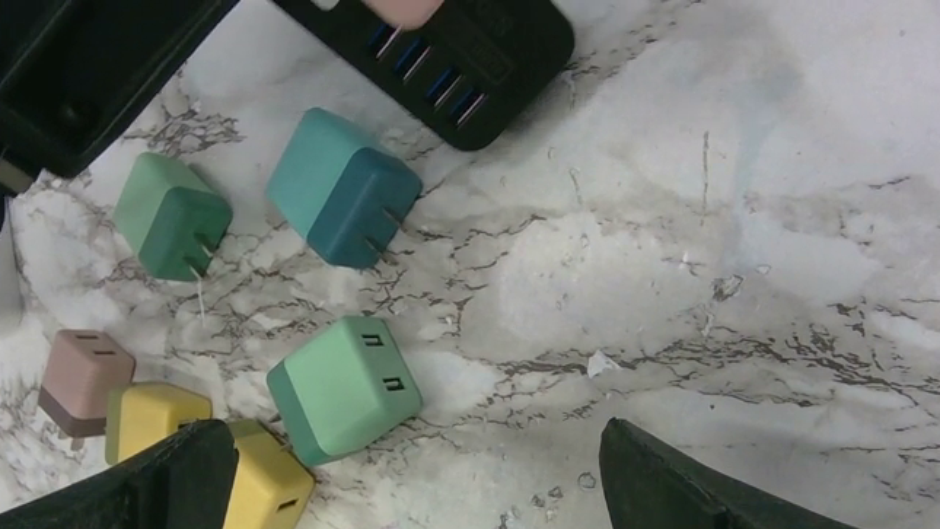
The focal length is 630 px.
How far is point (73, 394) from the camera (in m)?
0.316
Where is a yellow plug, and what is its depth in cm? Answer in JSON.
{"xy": [271, 488], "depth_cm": 24.7}
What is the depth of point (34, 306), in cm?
38.6
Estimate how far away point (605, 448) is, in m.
0.145
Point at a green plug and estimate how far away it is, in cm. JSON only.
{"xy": [172, 214], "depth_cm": 26.8}
